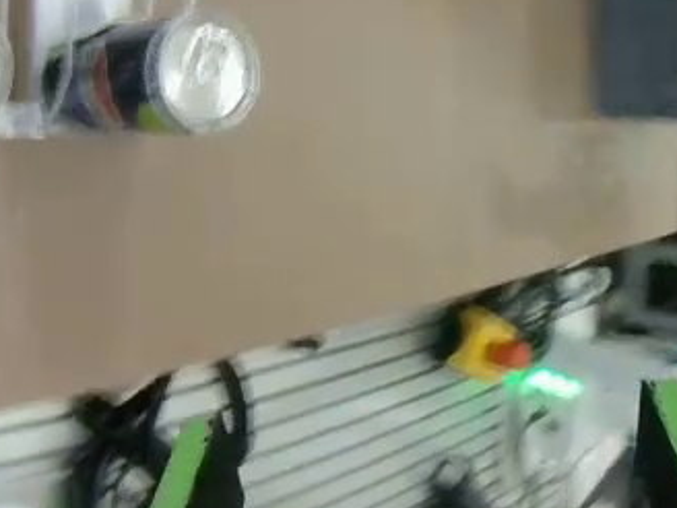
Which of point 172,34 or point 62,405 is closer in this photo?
point 172,34

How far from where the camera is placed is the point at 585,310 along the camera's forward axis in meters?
1.128

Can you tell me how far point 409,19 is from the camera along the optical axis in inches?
24.15

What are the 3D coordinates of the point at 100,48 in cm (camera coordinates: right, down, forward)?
(-12.2, -10.1, 35.4)

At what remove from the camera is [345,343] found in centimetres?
79.9

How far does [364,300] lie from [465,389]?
0.396 m

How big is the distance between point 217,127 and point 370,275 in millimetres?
311

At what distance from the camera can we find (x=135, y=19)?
441mm

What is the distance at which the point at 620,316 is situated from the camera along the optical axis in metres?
3.007

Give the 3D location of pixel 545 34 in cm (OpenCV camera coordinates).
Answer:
(22.3, -23.8, 76.2)

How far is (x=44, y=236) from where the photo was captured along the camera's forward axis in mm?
423

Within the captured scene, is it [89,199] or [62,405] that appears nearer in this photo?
[89,199]

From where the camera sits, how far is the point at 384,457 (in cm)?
86.8

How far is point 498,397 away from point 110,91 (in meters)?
0.800

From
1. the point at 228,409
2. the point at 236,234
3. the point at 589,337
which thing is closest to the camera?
the point at 236,234

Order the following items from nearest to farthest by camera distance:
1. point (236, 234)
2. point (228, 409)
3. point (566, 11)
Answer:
point (236, 234), point (228, 409), point (566, 11)

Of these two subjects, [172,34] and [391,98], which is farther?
[391,98]

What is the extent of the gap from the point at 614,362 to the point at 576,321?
0.141 metres

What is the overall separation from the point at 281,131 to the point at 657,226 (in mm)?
701

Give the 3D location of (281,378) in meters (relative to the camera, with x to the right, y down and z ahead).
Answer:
(-0.058, 0.126, 0.744)

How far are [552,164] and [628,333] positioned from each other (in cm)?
246.2

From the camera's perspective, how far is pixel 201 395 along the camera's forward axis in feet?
2.249

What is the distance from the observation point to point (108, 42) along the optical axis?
35.0 centimetres
